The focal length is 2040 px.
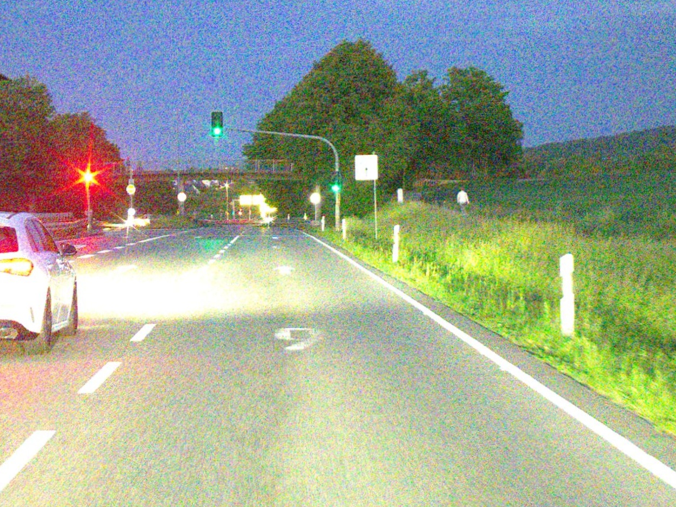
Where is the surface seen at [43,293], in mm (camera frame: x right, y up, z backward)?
(-2713, -369, -18717)

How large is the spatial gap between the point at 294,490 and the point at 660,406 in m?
4.69

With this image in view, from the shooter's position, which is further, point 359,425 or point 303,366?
point 303,366

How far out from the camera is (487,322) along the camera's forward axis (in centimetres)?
2628

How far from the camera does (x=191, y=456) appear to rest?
12.4 meters

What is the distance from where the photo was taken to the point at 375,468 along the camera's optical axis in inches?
467

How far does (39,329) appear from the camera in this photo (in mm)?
18608

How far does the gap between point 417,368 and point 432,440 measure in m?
5.57

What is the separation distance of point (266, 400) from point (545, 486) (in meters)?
5.06

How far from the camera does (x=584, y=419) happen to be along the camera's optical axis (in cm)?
1454

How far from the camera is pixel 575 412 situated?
15092 millimetres

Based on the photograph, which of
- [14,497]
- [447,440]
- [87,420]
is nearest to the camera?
[14,497]

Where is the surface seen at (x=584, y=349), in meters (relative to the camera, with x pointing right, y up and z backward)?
(2.46, -0.95, -20.50)

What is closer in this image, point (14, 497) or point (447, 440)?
point (14, 497)

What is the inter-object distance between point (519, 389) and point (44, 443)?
5244 millimetres

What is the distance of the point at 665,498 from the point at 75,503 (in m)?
3.08

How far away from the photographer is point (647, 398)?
51.6ft

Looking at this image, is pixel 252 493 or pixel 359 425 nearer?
pixel 252 493

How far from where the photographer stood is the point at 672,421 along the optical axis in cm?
1431

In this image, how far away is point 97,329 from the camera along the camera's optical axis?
947 inches

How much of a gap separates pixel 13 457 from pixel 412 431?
114 inches

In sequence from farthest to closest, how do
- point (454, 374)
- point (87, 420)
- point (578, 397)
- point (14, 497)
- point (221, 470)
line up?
1. point (454, 374)
2. point (578, 397)
3. point (87, 420)
4. point (221, 470)
5. point (14, 497)

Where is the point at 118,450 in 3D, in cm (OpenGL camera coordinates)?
(-136, -121, -1263)
